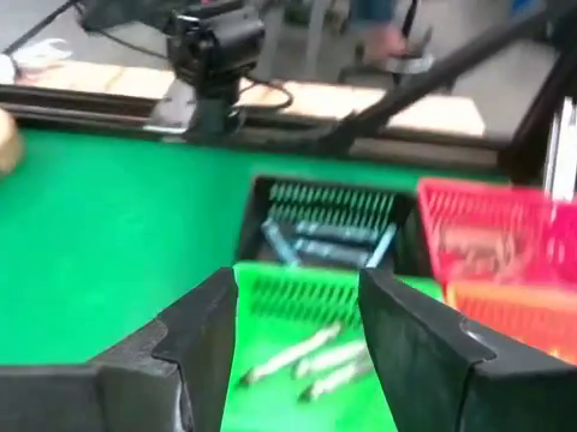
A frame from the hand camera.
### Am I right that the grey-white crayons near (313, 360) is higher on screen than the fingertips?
No.

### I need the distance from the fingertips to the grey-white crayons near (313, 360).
20.1 centimetres.

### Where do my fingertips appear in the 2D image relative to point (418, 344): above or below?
Above.

